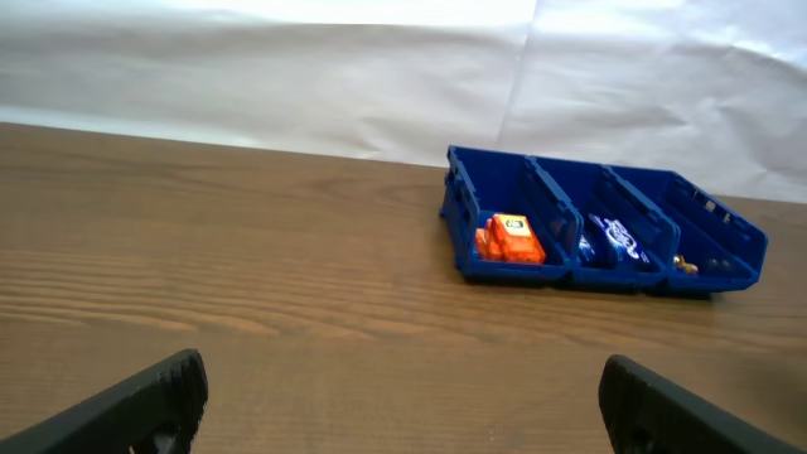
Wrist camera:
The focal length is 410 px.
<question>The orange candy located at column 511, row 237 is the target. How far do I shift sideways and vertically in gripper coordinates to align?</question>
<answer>Right: 3.7 inches / down: 4.3 inches</answer>
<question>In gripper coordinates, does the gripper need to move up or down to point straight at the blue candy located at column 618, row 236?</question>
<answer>Down</answer>
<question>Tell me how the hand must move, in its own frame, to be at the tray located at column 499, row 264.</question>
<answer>Right: 3.1 inches / down: 4.8 inches / forward: 10.0 inches</answer>
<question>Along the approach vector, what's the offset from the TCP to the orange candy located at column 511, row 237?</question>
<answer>11.2 inches</answer>
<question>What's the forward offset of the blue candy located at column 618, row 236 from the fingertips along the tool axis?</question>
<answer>12.1 inches</answer>
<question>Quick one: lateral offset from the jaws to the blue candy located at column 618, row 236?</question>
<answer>Right: 8.2 inches</answer>
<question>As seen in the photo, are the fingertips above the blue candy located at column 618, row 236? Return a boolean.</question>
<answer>False</answer>
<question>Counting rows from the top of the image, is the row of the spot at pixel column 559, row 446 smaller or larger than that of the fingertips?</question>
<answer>Larger</answer>
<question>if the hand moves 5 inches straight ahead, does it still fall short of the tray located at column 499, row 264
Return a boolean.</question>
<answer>True</answer>
